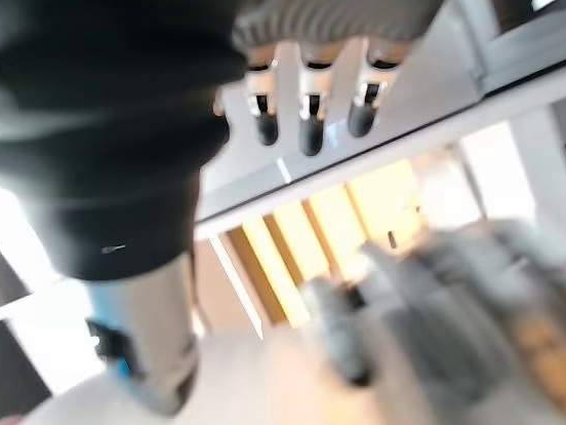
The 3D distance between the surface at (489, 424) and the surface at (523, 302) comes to 4.4 centimeters.
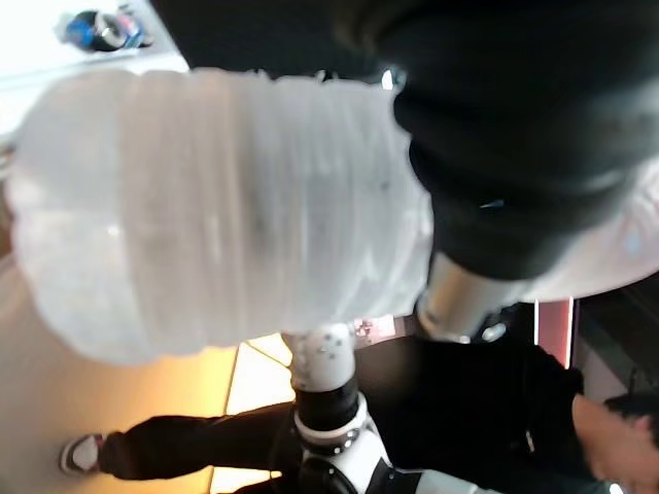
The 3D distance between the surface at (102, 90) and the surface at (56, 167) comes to 2.7 centimeters.
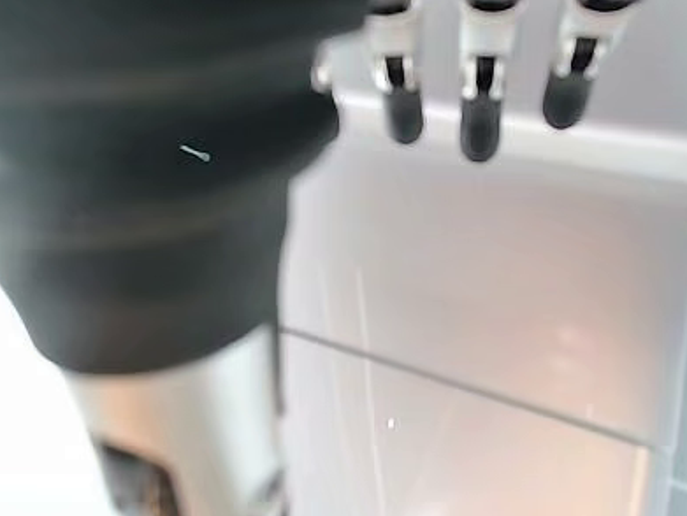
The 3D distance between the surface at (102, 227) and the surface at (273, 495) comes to 5.6 centimeters.
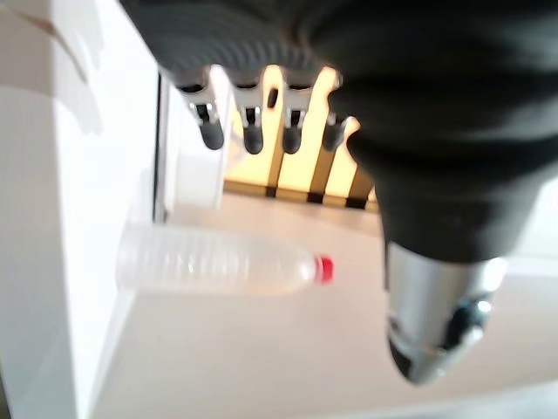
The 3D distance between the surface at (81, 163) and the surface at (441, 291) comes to 18.8 centimeters.
